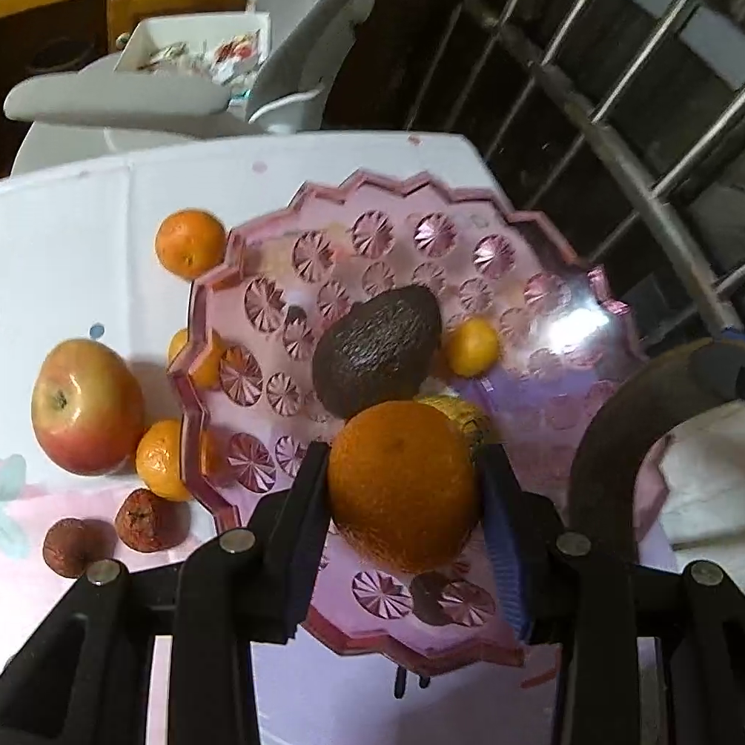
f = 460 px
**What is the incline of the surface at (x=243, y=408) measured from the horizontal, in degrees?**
45

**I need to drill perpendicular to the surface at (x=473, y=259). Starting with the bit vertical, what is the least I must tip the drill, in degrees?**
43

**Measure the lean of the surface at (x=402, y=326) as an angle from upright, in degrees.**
58

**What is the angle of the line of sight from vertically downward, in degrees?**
28

